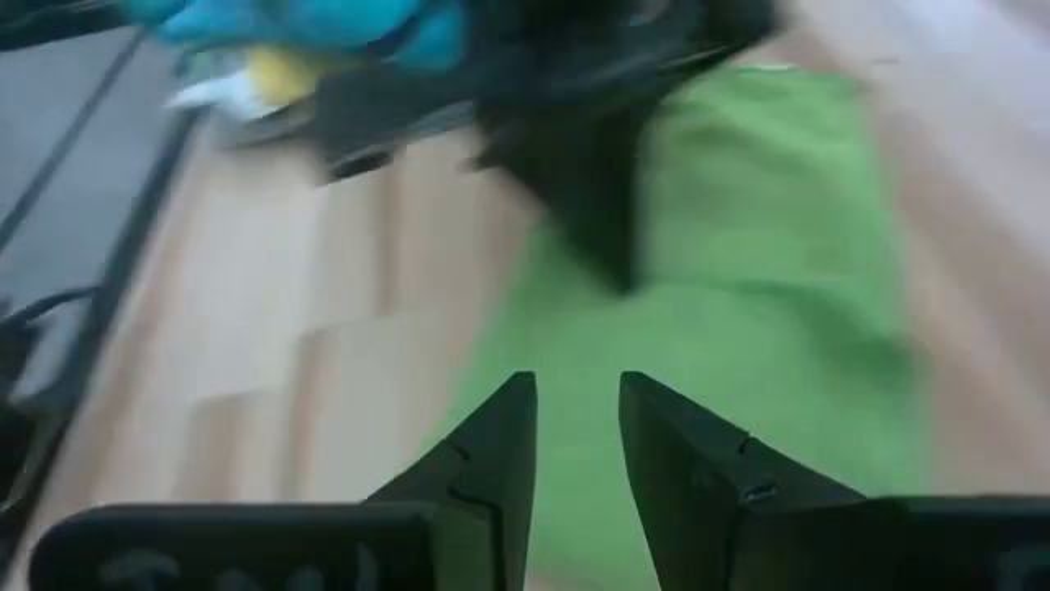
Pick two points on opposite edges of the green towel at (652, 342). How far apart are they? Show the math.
True span ≈ 19.2 cm
Opposite edges: (449, 417), (897, 252)
Span in the image = √((897 − 449)² + (417 − 252)²) = 477 px
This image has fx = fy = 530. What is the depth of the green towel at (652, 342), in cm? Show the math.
Distance = focal length × true span ÷ span in the image = 530 × 19.2 ÷ 477 = 21.3 cm
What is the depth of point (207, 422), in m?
0.215
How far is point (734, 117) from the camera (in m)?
0.278
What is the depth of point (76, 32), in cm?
47.4
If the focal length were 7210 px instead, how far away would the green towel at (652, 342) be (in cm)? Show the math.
Distance = focal length × true span ÷ span in the image = 7210 × 19.2 ÷ 477 = 290.2 cm
